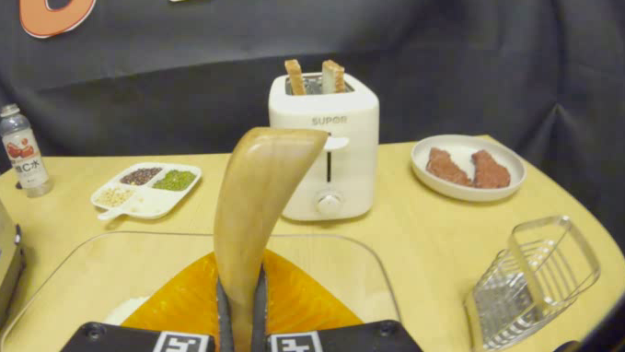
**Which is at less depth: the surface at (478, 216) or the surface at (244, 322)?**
When the surface at (478, 216) and the surface at (244, 322) are compared by distance to the camera, the closer is the surface at (244, 322).

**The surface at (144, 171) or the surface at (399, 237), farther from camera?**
Between the surface at (144, 171) and the surface at (399, 237), the greater distance from the camera belongs to the surface at (144, 171).

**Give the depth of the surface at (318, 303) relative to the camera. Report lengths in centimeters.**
Seen from the camera, the surface at (318, 303) lies at a depth of 10.2 centimeters.

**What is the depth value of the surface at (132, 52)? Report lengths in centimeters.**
Looking through the camera, the surface at (132, 52) is about 51.4 centimeters away.

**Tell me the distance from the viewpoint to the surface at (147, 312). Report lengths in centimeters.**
The surface at (147, 312) lies at roughly 8.2 centimeters from the camera.

